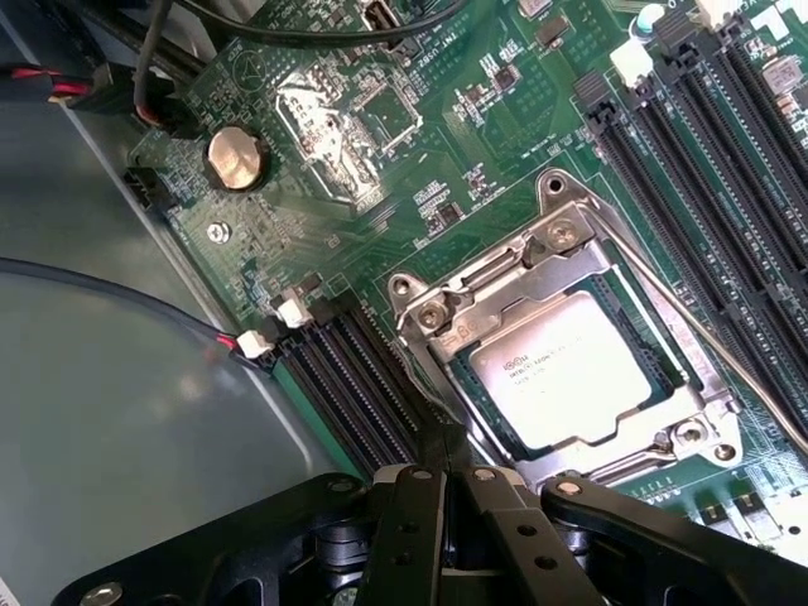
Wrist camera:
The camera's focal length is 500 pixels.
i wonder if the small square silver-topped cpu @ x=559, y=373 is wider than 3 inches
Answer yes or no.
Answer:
no
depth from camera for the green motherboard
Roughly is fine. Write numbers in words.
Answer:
six inches
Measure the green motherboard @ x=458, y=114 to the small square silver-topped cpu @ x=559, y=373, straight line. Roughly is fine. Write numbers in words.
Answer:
three inches
